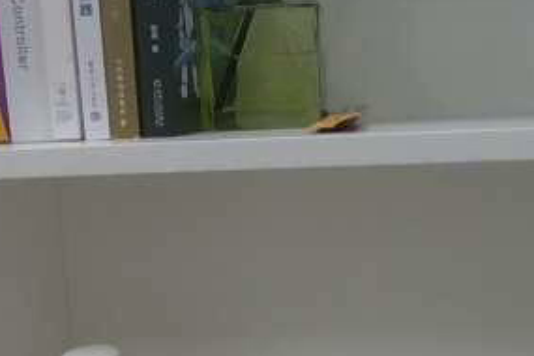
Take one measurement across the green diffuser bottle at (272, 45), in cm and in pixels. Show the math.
True size ≈ 8.7 cm
Edges: (200, 49), (320, 43)
Size in pixels = √((320 - 200)² + (49 - 43)²) = 120 px
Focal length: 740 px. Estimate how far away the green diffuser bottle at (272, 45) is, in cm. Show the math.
Depth = focal length · true size / size in pixels = 740 · 8.7 / 120 = 53.6 cm
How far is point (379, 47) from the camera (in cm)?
64.4
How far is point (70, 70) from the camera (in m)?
0.483
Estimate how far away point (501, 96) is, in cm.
64.1
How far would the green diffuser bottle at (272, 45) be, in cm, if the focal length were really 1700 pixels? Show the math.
Depth = focal length · true size / size in pixels = 1700 · 8.7 / 120 = 123.2 cm
